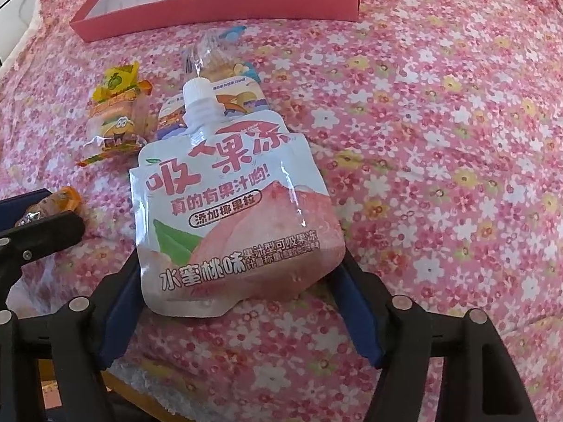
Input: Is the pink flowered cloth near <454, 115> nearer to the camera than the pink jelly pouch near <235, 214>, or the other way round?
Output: The pink jelly pouch.
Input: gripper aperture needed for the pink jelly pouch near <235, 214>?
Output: 2.7 inches.
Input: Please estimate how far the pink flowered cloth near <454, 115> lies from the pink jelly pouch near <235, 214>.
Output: 5.1 inches.
